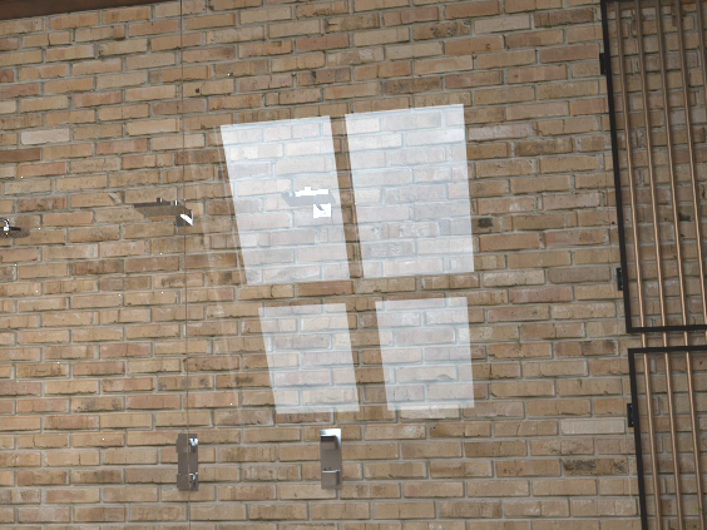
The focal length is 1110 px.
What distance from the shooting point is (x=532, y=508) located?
354 centimetres

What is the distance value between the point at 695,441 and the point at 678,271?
2.20ft

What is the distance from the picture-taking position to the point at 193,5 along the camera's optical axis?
3.96 m

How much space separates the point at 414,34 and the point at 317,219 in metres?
0.72

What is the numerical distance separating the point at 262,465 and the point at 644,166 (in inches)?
81.3

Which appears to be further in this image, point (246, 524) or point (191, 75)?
point (191, 75)

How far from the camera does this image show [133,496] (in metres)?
3.71

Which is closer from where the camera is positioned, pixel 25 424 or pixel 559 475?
pixel 559 475

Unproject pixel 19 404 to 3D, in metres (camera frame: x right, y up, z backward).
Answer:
(-1.17, -0.49, -3.81)

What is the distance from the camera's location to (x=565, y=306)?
11.9 feet

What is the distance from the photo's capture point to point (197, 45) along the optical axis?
394cm

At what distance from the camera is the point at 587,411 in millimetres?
3572

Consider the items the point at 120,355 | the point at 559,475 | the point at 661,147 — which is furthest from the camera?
the point at 661,147

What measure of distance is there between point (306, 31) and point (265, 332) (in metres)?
1.06

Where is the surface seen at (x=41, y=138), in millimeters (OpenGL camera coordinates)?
(-1130, 461, -3957)

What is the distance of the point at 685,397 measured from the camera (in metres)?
4.48

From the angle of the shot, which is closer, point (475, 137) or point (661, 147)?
point (475, 137)

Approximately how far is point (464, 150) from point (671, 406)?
147 centimetres

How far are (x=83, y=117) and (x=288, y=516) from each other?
159cm

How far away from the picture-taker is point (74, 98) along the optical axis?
397 cm

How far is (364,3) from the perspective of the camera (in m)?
3.88

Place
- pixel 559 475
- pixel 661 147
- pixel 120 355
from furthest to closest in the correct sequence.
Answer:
pixel 661 147, pixel 120 355, pixel 559 475

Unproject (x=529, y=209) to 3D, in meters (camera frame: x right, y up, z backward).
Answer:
(0.57, 0.18, -3.69)
